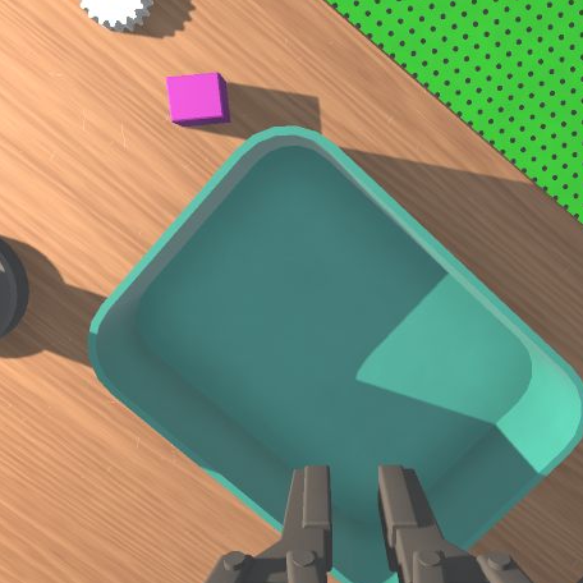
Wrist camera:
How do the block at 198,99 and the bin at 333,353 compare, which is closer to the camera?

the block

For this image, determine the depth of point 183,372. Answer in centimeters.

42.8 cm

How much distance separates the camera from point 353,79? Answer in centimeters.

38.7 cm

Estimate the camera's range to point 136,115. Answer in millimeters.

397 mm

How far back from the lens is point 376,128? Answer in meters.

0.392 m

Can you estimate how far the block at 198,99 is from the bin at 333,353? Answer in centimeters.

20.4 cm

